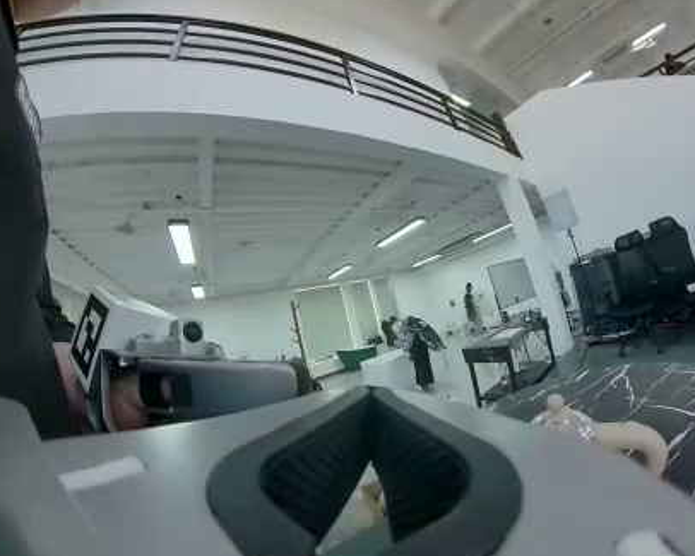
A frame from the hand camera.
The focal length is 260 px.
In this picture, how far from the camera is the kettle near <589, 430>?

22.0 centimetres

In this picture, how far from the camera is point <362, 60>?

231.1 centimetres

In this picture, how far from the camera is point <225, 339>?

602.0 centimetres

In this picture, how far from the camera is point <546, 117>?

294.4 centimetres

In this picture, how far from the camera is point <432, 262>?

660.3 centimetres

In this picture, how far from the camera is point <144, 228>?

265.5 centimetres

